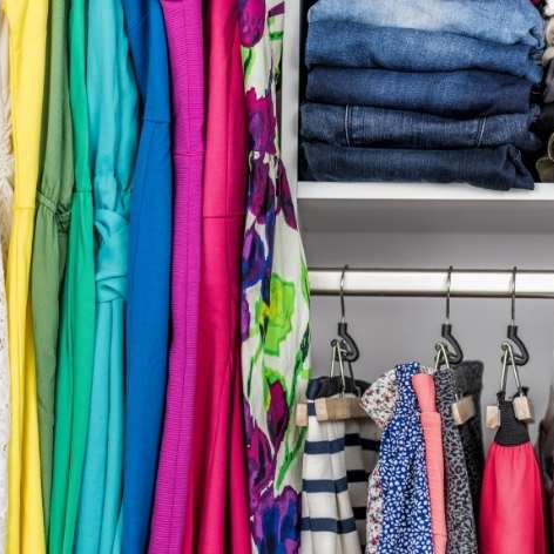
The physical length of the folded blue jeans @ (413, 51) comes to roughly 0.27 metres.
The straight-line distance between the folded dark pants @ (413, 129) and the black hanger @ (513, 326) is 0.26 metres.
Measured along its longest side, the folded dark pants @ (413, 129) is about 0.28 metres.
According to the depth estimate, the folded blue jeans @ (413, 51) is 1.60 metres from the camera.
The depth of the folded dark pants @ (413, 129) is 1.61 metres.
